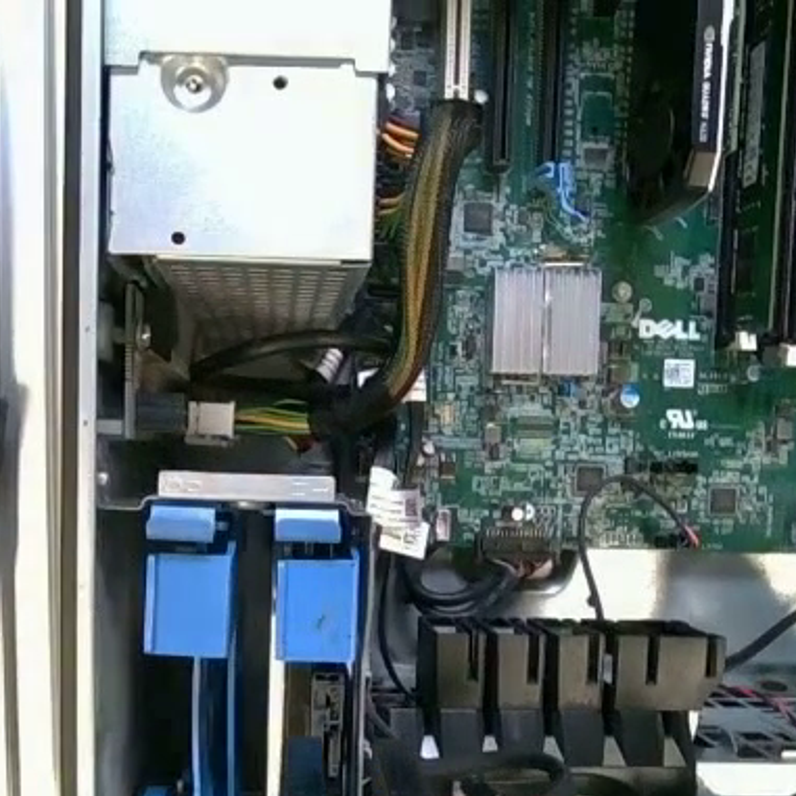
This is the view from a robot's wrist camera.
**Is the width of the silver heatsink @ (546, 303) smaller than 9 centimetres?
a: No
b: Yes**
b

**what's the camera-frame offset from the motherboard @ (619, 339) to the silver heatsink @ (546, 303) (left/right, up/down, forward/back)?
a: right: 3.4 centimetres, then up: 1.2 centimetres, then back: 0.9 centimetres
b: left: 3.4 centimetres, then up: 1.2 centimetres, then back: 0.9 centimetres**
b

